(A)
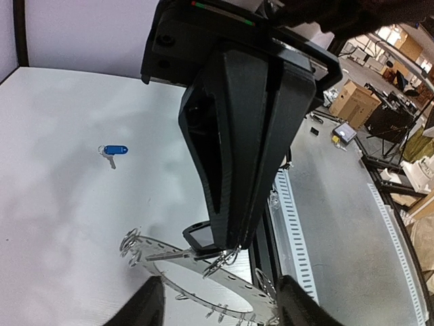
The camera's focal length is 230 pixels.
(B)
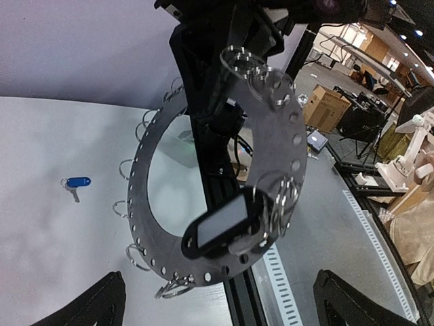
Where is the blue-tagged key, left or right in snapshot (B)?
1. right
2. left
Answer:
2.
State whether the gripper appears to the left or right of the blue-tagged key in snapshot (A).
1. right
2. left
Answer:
1.
